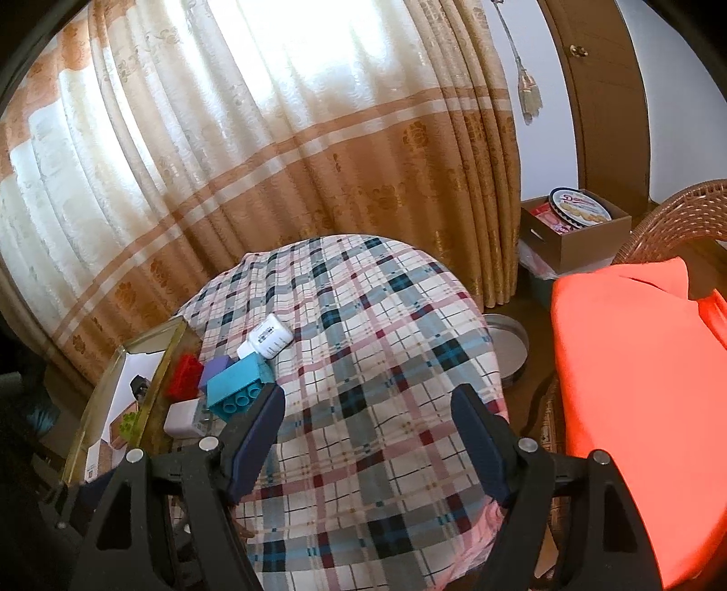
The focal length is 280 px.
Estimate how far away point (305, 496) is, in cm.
15.7
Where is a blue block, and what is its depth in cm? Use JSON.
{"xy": [236, 386], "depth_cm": 22.3}
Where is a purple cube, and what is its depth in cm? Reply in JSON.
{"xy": [210, 368], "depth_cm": 27.5}
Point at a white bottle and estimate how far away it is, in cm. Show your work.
Position in the image: (271, 337)
Endpoints: (252, 330), (275, 356)
Span in the image = √((275 - 252)² + (356 - 330)²) = 35 px
Actual span ≈ 3.5 cm
Depth = focal length × actual span / span in the image = 280 × 3.5 / 35 = 28.0 cm
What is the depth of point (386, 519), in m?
0.127
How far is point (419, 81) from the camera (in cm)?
48.4
